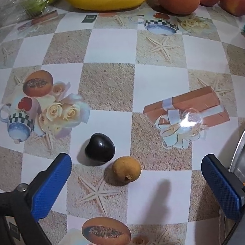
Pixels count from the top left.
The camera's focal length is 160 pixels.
Query: How wide do my fingers need to spread to hold the dark cherry seen at 100,147? Reply in plain English.
Result: To grasp the dark cherry seen at 100,147, the gripper must open about 2.7 centimetres.
Query: What distance separates the dark cherry seen at 100,147 from the camera? Reply in plain English.
Result: The distance from the camera to the dark cherry seen at 100,147 is 13.8 centimetres.
Query: Which is farther from the spot the photo was taken from, the tabletop seen at 112,51 or the brown longan seen at 127,170? Reply in plain English.
Result: Seen from the camera, of the tabletop seen at 112,51 and the brown longan seen at 127,170 the further one is the tabletop.
